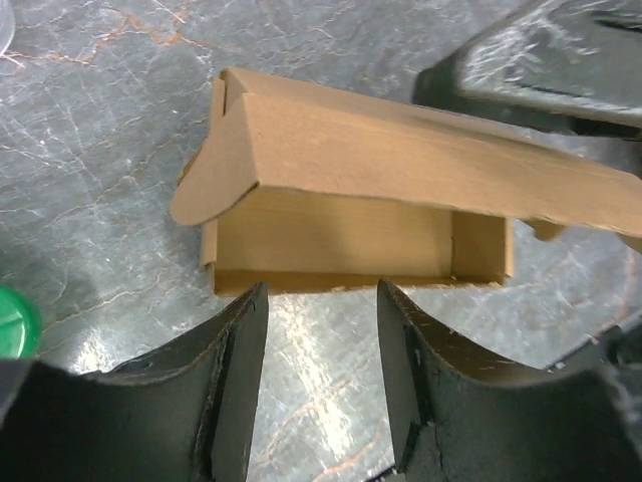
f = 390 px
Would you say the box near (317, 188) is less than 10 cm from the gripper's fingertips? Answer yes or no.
Yes.
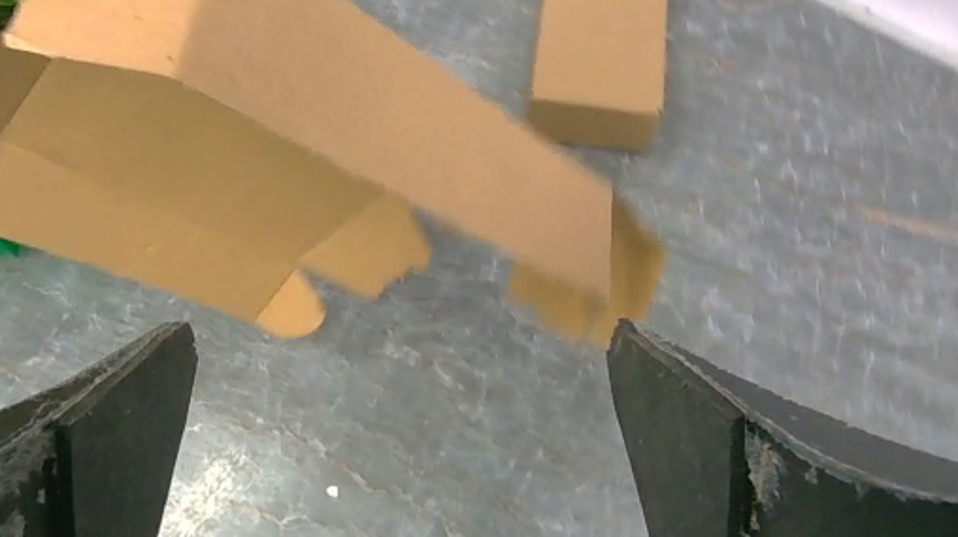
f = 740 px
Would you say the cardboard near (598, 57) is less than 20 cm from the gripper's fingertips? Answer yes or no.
No.
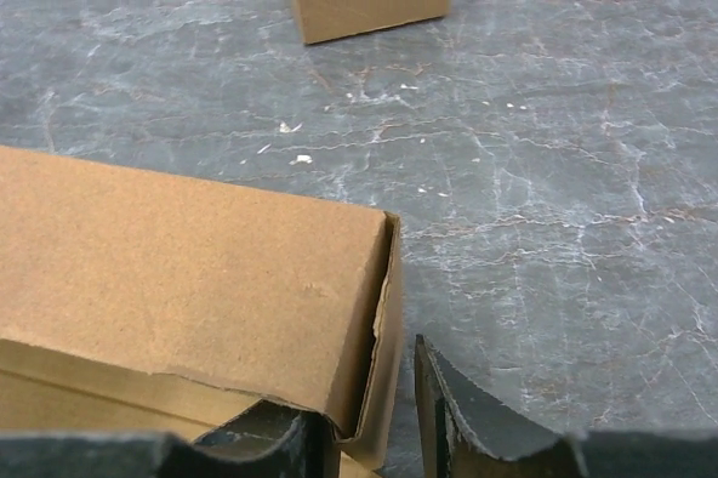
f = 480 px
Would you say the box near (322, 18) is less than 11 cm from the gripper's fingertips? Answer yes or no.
No.
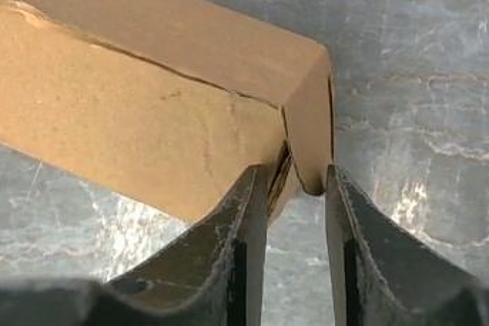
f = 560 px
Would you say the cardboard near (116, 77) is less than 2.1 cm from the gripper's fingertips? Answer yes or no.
No.
